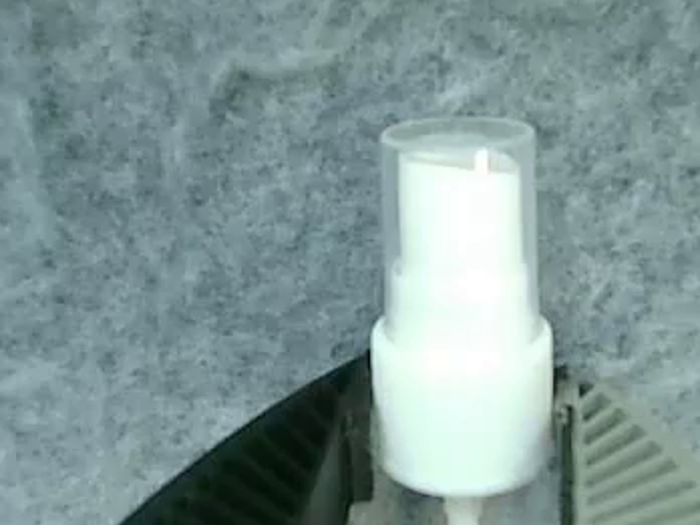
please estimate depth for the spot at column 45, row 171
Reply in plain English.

The spot at column 45, row 171 has a depth from the camera of 4 inches.

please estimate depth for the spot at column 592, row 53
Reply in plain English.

The spot at column 592, row 53 has a depth from the camera of 4 inches.

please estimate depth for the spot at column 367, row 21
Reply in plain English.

The spot at column 367, row 21 has a depth from the camera of 4 inches.

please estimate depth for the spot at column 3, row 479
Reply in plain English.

The spot at column 3, row 479 has a depth from the camera of 5 inches.

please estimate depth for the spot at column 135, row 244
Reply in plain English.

The spot at column 135, row 244 has a depth from the camera of 4 inches.

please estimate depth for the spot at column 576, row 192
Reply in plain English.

The spot at column 576, row 192 has a depth from the camera of 4 inches.

